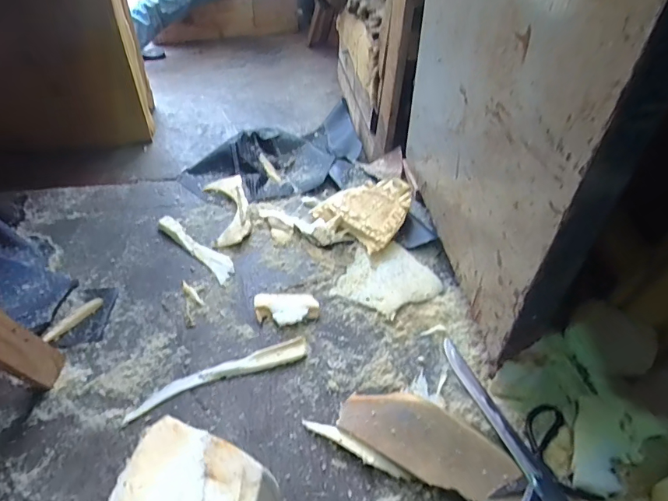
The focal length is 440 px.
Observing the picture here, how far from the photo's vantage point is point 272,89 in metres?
1.683

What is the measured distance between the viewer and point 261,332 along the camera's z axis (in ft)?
2.505

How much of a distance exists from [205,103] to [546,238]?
1.372 m

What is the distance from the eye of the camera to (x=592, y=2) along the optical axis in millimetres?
403

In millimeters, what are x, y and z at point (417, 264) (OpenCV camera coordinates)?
(165, 28, 859)

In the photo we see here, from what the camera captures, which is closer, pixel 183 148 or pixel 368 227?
pixel 368 227

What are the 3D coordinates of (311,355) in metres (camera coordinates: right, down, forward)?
(-0.037, 0.176, 0.730)

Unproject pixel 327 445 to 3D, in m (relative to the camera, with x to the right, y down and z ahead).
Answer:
(-0.010, 0.281, 0.628)

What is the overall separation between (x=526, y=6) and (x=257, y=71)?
144.9cm

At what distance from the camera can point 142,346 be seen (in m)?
0.736

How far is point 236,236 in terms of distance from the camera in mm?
893

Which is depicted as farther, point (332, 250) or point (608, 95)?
point (332, 250)

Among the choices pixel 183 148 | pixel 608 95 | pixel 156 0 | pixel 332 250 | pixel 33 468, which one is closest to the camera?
pixel 608 95

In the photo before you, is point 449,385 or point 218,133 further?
point 218,133

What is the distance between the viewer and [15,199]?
0.953 metres

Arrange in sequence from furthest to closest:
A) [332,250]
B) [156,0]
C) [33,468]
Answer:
[156,0] > [332,250] > [33,468]

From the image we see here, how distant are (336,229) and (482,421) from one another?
1.466ft

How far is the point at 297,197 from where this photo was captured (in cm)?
100.9

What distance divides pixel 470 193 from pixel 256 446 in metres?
0.508

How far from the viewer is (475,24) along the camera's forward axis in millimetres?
640

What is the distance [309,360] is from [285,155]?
0.561m

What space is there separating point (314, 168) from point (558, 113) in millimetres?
661

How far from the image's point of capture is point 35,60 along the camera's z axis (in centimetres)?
117.9
